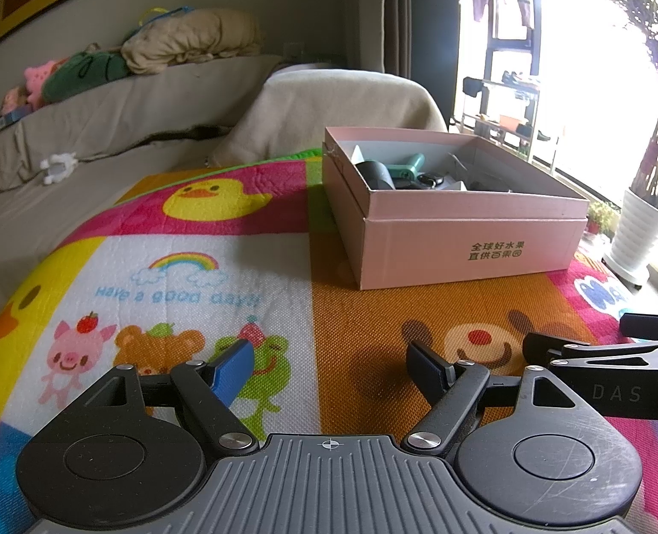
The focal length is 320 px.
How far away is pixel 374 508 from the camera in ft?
0.139

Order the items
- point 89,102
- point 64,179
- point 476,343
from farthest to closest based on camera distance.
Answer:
point 89,102
point 64,179
point 476,343

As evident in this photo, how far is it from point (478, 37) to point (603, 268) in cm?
344.9

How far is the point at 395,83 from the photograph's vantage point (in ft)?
1.363

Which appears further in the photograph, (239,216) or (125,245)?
(239,216)

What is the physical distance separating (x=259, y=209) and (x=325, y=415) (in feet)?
0.719

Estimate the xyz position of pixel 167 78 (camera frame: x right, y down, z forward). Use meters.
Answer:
(-0.528, -0.620, 0.817)

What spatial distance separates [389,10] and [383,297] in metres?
0.784

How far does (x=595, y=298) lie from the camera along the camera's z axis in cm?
19.7

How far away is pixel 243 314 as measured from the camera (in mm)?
187

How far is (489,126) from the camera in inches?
91.96

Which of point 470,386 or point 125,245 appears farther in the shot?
point 125,245

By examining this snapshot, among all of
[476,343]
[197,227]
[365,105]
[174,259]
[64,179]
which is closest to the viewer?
[476,343]

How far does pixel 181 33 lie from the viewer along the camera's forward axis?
0.733m

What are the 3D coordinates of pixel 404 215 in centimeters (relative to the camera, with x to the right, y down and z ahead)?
(4.3, -2.9, 17.9)

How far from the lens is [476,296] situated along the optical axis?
0.663 feet

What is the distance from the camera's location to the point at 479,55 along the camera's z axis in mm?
2487

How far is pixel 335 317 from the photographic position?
18.7cm

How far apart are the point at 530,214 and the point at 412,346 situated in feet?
0.451

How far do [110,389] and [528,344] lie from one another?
0.197 meters

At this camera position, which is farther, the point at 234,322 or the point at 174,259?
the point at 174,259

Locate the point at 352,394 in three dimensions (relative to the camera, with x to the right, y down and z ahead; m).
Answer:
(0.011, 0.061, 0.144)

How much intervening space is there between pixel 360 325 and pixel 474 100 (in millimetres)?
3171
